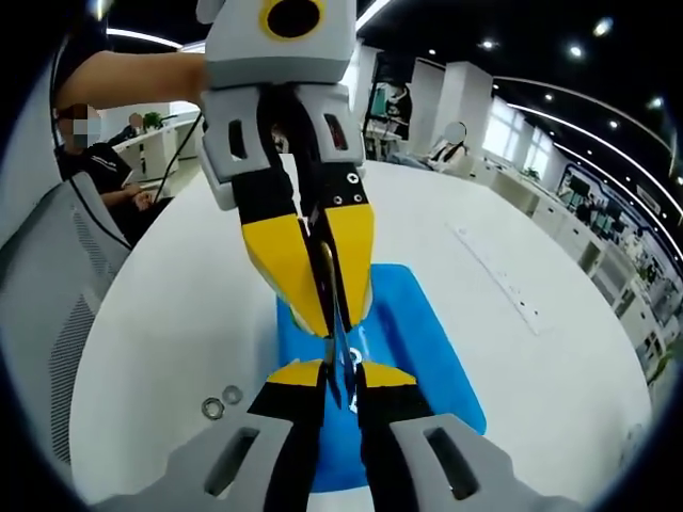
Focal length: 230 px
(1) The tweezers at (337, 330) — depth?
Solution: 90 mm
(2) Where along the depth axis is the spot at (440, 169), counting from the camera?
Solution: 1894 mm
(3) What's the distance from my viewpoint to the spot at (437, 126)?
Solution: 3532 mm
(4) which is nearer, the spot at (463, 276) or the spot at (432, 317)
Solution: the spot at (432, 317)
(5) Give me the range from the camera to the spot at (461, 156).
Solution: 1821 mm
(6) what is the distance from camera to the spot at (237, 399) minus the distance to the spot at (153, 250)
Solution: -105 mm
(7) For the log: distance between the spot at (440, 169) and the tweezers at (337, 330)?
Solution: 2226 mm
